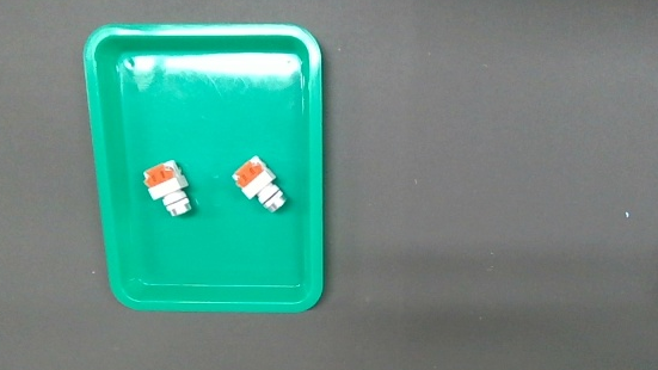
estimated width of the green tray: 26.3 centimetres
